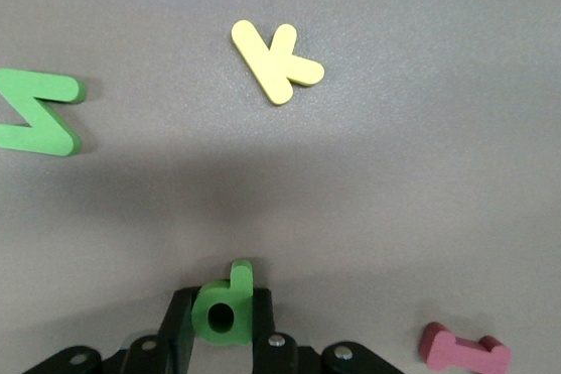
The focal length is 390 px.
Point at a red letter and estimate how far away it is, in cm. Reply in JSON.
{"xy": [466, 353], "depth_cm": 15.2}
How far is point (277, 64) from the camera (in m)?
0.141
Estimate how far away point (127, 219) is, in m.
0.152
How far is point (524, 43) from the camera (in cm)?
14.7
